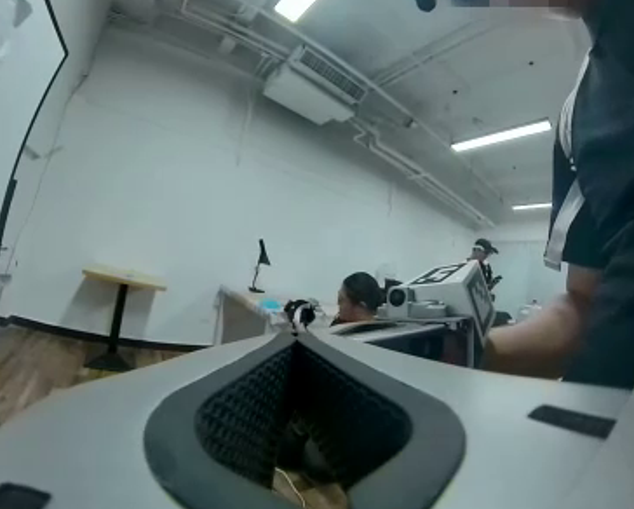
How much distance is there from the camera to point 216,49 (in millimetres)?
2211

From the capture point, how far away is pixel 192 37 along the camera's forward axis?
6.572 feet

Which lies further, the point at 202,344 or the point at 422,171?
the point at 422,171

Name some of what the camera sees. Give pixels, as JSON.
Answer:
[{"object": "seated person", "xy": [359, 291]}]

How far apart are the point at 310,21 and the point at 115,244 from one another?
2844 millimetres

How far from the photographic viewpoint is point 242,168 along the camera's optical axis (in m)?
2.70

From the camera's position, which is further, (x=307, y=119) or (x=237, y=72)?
(x=307, y=119)

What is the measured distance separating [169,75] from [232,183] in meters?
1.36

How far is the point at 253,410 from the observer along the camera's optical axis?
8.8 centimetres

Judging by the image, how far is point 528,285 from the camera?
16.951ft

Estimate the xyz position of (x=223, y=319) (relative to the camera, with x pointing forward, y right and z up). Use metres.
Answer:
(2.656, -0.949, -0.700)

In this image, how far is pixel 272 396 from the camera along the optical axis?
0.329 feet

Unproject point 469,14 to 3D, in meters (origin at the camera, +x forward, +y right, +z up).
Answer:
(1.578, 1.427, 2.013)

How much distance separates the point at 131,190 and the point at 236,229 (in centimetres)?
112.1

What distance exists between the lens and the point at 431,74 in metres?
2.59

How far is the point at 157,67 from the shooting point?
1963mm

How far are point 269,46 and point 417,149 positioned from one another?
300.8 centimetres

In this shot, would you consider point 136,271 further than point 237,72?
No
